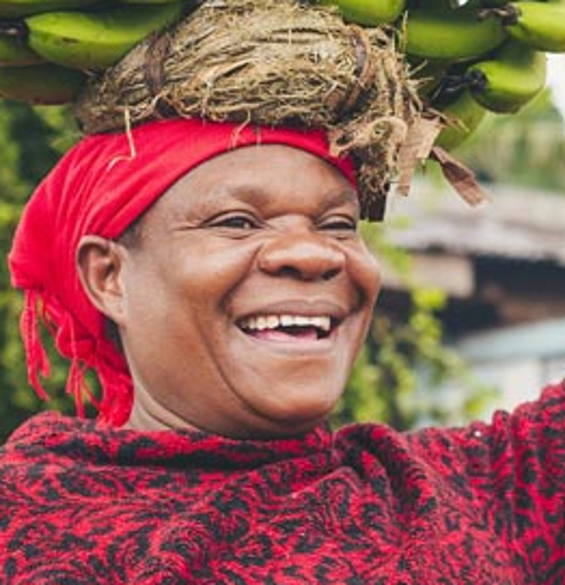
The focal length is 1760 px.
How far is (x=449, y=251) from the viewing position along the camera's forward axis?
7.72 meters

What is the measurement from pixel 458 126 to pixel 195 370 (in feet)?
1.67

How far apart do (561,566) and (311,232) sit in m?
0.56

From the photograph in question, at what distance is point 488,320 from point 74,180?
6358mm

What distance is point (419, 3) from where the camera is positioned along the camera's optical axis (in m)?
2.27

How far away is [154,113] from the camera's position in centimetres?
214

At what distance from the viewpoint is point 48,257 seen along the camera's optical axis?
2.29m

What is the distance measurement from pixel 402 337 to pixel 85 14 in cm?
355

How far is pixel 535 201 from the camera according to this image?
1055 centimetres

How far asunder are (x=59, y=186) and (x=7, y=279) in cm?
285

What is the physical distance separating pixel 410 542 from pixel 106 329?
1.61 feet

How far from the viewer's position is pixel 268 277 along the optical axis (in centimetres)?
211

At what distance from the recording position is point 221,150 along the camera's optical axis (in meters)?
2.11

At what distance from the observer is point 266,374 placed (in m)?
2.10

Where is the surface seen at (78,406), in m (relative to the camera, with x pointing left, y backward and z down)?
(0.27, -2.35, 0.15)

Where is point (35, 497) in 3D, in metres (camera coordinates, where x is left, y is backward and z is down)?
(0.28, -2.01, 0.24)

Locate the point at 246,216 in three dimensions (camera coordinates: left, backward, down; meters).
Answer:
(0.04, -2.12, -0.09)

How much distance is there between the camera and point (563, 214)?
967cm
